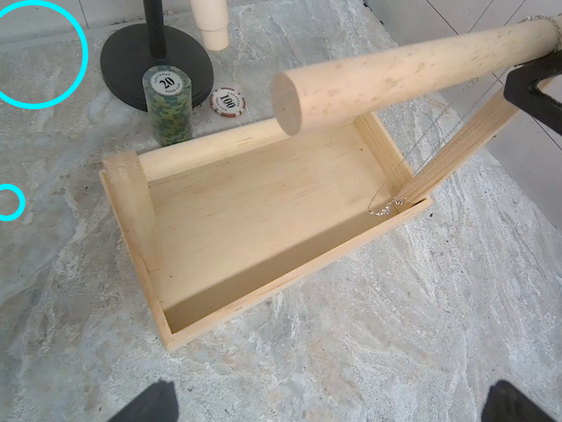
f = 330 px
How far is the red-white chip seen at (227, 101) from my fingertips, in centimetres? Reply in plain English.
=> Around 34.6 cm to the red-white chip seen at (227, 101).
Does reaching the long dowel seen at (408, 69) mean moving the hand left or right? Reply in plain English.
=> Right, I think.
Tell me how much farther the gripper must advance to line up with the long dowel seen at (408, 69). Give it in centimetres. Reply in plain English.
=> 7.5 cm forward.
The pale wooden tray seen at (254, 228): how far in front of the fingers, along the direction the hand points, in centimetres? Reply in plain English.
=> 22.2 cm ahead.
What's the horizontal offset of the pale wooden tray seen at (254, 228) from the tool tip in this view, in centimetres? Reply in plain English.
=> 7.5 cm left, approximately.
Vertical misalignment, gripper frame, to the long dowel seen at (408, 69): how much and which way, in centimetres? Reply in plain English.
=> Shift 7.4 cm up to line up.
